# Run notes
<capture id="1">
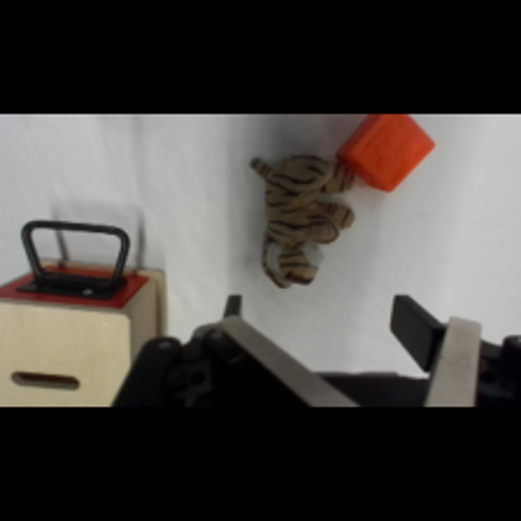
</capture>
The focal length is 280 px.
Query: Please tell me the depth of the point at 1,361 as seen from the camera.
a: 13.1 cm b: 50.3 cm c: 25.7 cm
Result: c: 25.7 cm
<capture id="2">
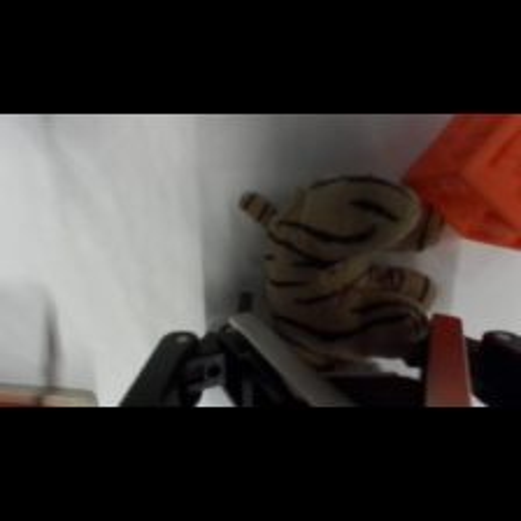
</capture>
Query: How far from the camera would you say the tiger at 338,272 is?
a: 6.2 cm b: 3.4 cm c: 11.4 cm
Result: c: 11.4 cm
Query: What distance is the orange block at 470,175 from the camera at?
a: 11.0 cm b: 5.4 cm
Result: a: 11.0 cm
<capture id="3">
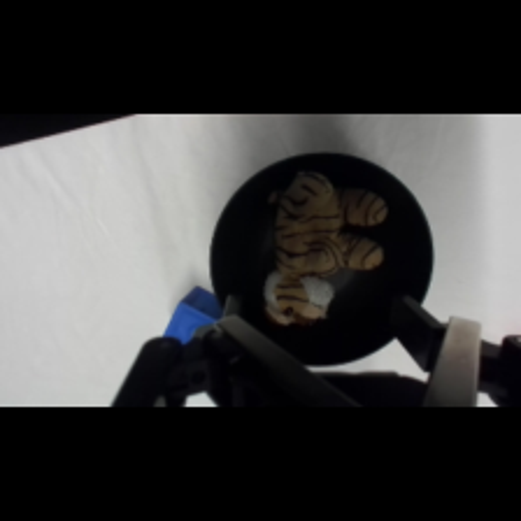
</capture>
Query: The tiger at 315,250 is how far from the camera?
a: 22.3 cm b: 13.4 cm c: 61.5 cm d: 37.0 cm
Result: a: 22.3 cm
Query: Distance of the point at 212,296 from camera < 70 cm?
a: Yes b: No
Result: a: Yes
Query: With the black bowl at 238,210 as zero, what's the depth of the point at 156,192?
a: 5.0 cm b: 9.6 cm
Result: a: 5.0 cm
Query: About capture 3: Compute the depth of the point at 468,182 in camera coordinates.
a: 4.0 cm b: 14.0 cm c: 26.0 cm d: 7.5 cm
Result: c: 26.0 cm
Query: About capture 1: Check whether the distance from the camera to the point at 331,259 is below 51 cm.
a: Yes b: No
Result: a: Yes
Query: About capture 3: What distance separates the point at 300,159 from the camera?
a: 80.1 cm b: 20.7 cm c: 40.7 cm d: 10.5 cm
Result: b: 20.7 cm
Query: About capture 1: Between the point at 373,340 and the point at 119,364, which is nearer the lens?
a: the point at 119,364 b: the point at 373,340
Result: a: the point at 119,364
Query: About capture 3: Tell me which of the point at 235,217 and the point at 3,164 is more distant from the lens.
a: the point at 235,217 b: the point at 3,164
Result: b: the point at 3,164
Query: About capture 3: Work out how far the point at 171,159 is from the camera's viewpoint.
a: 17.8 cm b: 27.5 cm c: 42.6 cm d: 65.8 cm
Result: b: 27.5 cm
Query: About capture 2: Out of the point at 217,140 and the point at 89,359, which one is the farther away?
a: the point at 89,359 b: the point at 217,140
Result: a: the point at 89,359
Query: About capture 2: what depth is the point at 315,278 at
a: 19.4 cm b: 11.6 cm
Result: b: 11.6 cm
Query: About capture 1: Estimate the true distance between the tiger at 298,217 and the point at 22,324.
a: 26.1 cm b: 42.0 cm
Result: a: 26.1 cm
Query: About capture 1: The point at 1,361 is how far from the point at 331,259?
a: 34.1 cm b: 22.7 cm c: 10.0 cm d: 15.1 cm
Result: a: 34.1 cm
